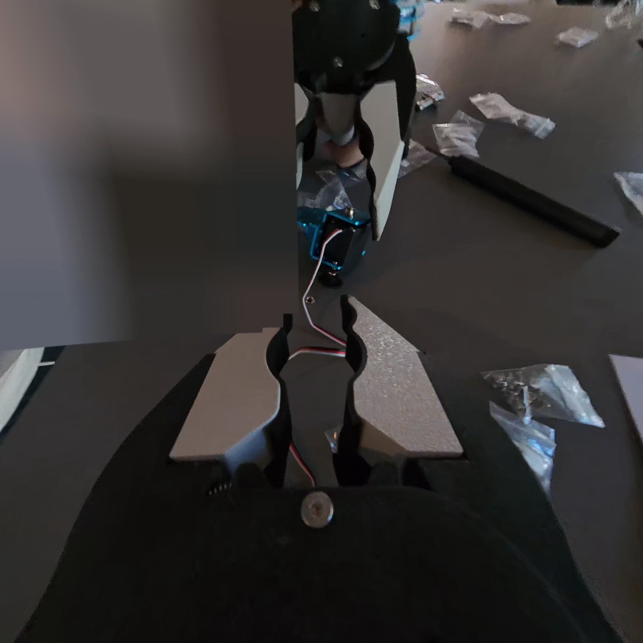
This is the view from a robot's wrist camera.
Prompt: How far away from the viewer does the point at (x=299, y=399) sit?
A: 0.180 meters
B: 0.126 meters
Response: A: 0.180 meters

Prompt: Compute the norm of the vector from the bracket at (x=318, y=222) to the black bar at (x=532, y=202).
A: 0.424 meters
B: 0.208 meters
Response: B: 0.208 meters

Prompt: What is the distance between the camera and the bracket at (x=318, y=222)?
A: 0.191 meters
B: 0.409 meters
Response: A: 0.191 meters

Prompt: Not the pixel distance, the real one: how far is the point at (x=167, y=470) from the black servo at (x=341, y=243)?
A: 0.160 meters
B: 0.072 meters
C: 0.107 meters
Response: A: 0.160 meters

